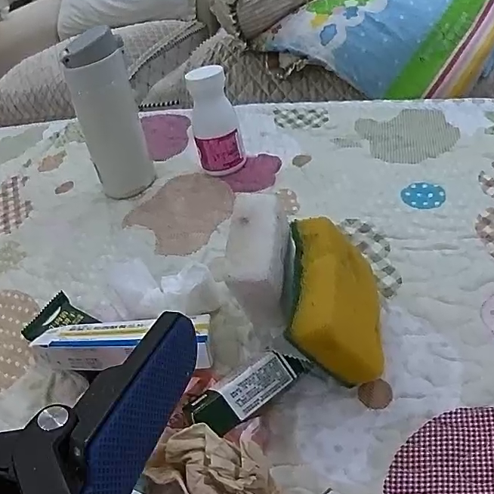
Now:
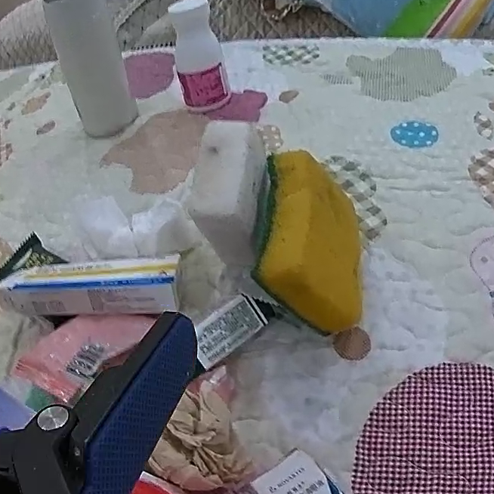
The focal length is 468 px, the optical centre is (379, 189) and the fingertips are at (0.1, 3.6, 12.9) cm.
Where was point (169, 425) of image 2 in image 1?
[213, 472]
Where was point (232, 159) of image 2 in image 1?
[262, 229]
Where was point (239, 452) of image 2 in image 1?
out of view
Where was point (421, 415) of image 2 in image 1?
[441, 456]
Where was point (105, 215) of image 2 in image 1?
[136, 278]
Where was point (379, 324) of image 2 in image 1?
[399, 375]
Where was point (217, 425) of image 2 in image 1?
[257, 471]
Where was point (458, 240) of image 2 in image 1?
[468, 296]
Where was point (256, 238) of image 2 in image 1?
[285, 300]
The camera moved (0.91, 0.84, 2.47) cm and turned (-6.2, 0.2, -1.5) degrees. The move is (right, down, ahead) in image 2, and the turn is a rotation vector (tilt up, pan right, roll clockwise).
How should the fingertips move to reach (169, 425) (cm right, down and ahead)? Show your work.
Match in image 1: (213, 472)
Lens distortion: too large to triangulate
Depth by eye ≈ 17.2 cm
Right of the camera ≈ -9.2 cm
Down from the camera ≈ 10.4 cm
Offset = (right, down, depth) − fingertips = (-9.2, 10.4, 17.2) − (0.1, 3.6, 12.9) = (-9.3, 6.8, 4.3) cm
Between the fingers? no
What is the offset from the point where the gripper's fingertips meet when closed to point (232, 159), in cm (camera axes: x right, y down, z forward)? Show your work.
Match in image 1: (262, 229)
Lens distortion: too large to triangulate
Depth by eye ≈ 23.2 cm
Right of the camera ≈ -7.5 cm
Down from the camera ≈ -1.5 cm
Offset = (right, down, depth) − fingertips = (-7.5, -1.5, 23.2) − (0.1, 3.6, 12.9) = (-7.6, -5.1, 10.3) cm
Between the fingers? no
